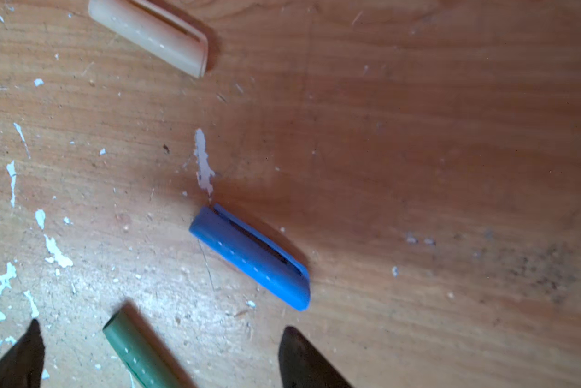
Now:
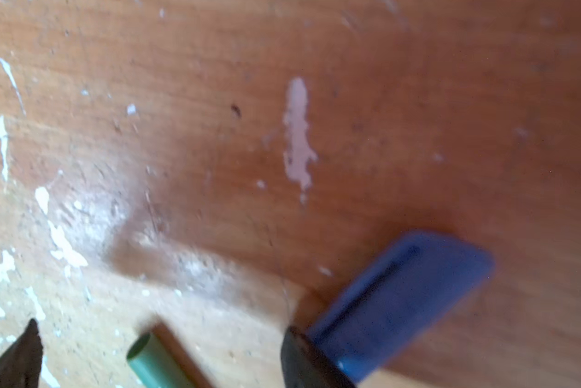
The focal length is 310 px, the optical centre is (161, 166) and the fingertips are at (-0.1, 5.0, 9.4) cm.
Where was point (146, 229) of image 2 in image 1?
[115, 232]
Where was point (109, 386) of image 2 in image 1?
[90, 366]
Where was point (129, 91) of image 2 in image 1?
[101, 140]
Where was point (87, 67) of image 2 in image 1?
[74, 126]
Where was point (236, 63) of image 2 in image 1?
[164, 121]
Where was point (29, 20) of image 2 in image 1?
[35, 99]
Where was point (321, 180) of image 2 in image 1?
[219, 188]
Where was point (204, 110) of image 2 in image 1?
[147, 149]
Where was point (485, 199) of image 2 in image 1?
[305, 191]
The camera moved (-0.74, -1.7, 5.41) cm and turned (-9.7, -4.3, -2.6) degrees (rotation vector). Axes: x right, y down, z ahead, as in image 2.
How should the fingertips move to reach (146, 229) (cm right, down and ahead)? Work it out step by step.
In image 1: (115, 232)
Lens distortion: small
Without the rotation = (115, 232) rotated by (9.7, 4.3, 2.6) degrees = (138, 177)
Disparity in y = 177 - 229 = -52 px
Pixels from centre = 177 - 166 = 11 px
Depth = (focal length * move down - pixels from centre * move ahead) / disparity = (310 * (-1.7) - 11 * 5.41) / (-52) = (-527 - 59.51) / (-52) = -586.51 / (-52) = 11.3 cm
Right of the camera ~ -0.5 cm
Down from the camera ~ 2.1 cm
Offset = (right, down, depth) - fingertips = (-0.5, 2.1, 11.3) - (-0.1, 5.0, 9.4) = (-0.4, -2.9, 1.9) cm
Between the fingers? no
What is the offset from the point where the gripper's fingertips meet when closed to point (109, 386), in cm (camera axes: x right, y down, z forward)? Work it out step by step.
In image 1: (90, 366)
Lens distortion: small
Without the rotation = (90, 366) rotated by (9.7, 4.3, 2.6) degrees = (112, 294)
Disparity in y = 294 - 386 = -92 px
Pixels from centre = 294 - 166 = 128 px
Depth = (focal length * move down - pixels from centre * move ahead) / disparity = (310 * (-1.7) - 128 * 5.41) / (-92) = (-527 - 692.48) / (-92) = -1219.48 / (-92) = 13.3 cm
Right of the camera ~ -2.2 cm
Down from the camera ~ 8.8 cm
Offset = (right, down, depth) - fingertips = (-2.2, 8.8, 13.3) - (-0.1, 5.0, 9.4) = (-2.1, 3.8, 3.9) cm
Between the fingers? no
